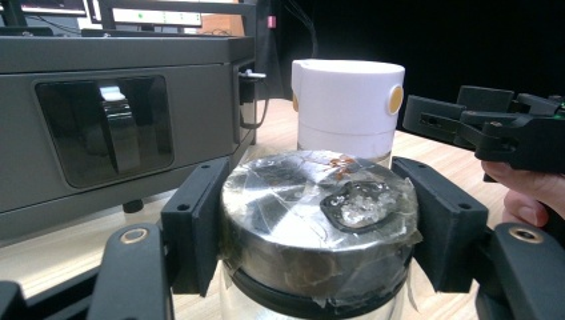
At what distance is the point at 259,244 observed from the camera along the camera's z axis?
0.064 meters

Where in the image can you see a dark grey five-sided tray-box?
(100,120)

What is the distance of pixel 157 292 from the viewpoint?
51 millimetres

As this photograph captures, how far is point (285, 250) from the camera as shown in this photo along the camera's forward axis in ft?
0.202

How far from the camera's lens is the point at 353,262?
0.202 feet

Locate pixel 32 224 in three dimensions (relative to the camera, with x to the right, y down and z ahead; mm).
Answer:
(-187, 49, 216)

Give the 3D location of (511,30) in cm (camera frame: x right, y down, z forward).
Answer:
(62.4, -35.3, 77.8)

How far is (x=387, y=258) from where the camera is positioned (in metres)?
0.064

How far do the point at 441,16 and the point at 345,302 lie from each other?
1.147 metres

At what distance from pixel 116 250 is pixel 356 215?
5.4 cm

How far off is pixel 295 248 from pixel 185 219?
0.088ft

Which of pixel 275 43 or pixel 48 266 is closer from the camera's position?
pixel 48 266

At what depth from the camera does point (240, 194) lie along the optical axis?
0.079 meters

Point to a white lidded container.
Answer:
(347, 106)

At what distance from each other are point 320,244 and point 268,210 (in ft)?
0.055

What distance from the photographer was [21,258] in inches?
7.93

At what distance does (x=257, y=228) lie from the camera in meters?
0.066

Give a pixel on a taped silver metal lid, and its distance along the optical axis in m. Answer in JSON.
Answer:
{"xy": [320, 220], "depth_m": 0.068}

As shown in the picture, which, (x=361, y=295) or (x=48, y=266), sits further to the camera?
(x=48, y=266)

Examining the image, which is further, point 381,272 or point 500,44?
point 500,44
